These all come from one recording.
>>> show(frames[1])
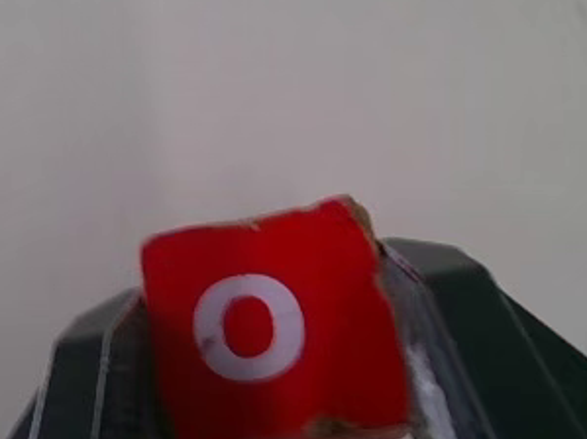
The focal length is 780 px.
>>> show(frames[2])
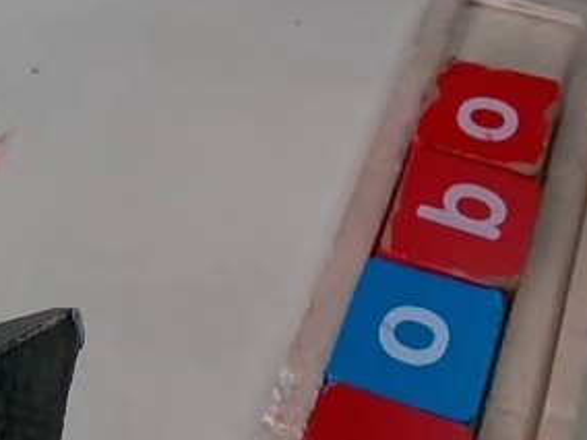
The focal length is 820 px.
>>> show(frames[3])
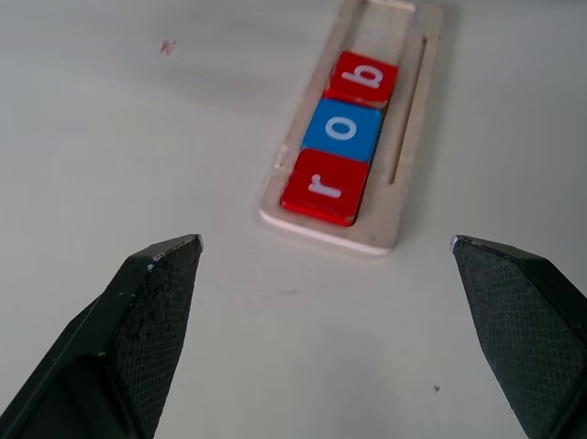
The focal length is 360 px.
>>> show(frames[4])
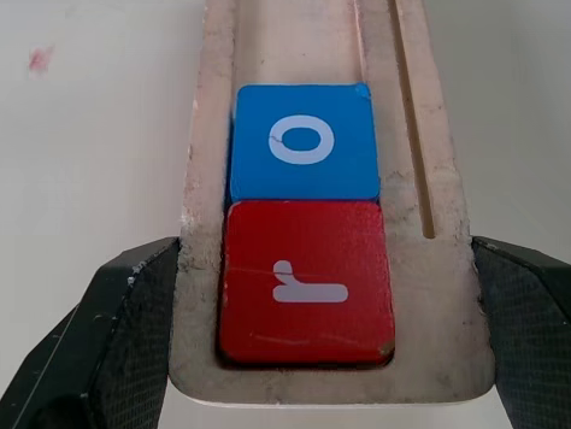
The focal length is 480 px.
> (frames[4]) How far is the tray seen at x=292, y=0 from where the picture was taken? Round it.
about 0.13 metres
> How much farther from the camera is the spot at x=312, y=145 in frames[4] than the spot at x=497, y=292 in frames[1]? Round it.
0.02 metres
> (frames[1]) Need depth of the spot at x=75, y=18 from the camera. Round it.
about 0.16 metres
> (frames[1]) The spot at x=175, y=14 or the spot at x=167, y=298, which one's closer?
the spot at x=167, y=298
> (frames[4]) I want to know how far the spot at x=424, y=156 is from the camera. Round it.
about 0.11 metres
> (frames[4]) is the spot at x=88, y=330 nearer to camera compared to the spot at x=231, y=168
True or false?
true
